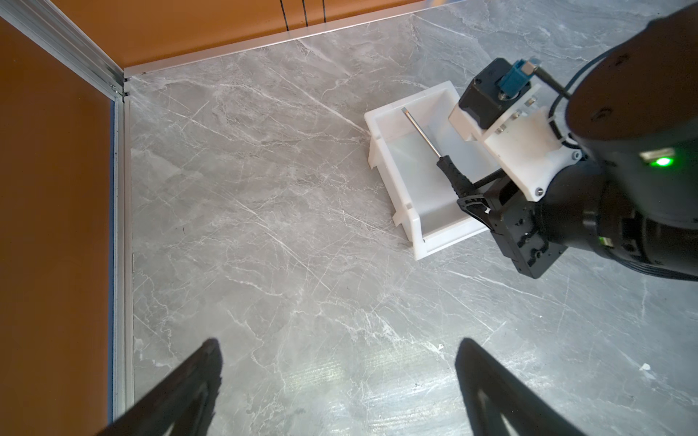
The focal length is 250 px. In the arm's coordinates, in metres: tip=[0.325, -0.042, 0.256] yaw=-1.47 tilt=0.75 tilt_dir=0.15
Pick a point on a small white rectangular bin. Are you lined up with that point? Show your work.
Small white rectangular bin: pixel (430, 215)
Spot straight below the gripper: (347, 307)
Error right in the image ≈ 0.121 m
Error up in the image ≈ 0.116 m
Image right, in the arm's axes = (cos(yaw), sin(yaw)) = (cos(-1.47), sin(-1.47)) = (0.101, -0.995)
Image up, in the arm's axes = (-sin(yaw), cos(yaw)) = (0.995, 0.101)
Move = error right × image right + error up × image up = 0.121 × (0.101, -0.995) + 0.116 × (0.995, 0.101) = (0.128, -0.109) m
Goal = tip + move = (0.325, -0.042) + (0.128, -0.109) = (0.453, -0.151) m
Length of the move = √(0.128² + (-0.109)²) = 0.168 m
Lined up (within 0.02 m)? 0.168 ≥ 0.02, so no
